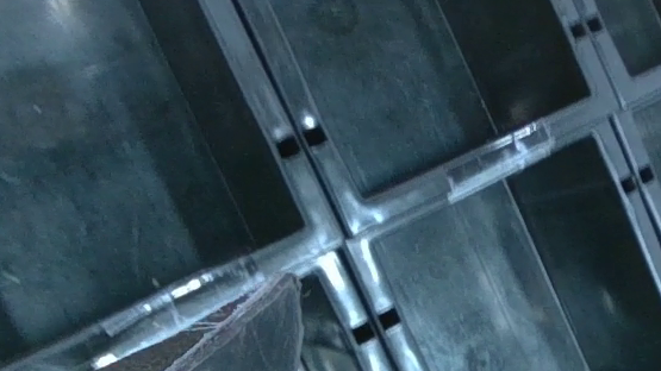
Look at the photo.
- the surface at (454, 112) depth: 35cm.
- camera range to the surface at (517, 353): 35cm.
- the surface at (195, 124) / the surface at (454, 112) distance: 11cm.
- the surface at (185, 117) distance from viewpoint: 32cm.
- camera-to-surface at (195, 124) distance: 32cm.
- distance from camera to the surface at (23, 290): 29cm.
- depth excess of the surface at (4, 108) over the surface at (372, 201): 5cm.
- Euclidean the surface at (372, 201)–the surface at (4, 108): 14cm.
